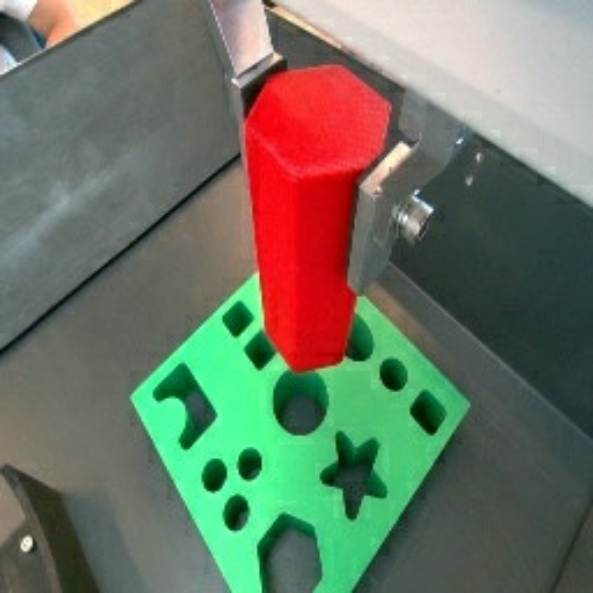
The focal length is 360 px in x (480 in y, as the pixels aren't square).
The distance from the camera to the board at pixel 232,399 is 34.5 centimeters.
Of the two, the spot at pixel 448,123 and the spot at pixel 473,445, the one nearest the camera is the spot at pixel 448,123.
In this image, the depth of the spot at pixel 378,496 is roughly 32.5 centimeters.
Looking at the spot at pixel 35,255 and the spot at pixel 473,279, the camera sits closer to the spot at pixel 473,279.
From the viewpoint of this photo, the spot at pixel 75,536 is 34.0 centimeters away.
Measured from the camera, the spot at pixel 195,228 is 51.4 centimeters away.
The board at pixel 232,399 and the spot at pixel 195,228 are 23.7 centimeters apart.
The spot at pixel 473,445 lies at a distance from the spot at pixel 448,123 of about 34.1 centimeters.
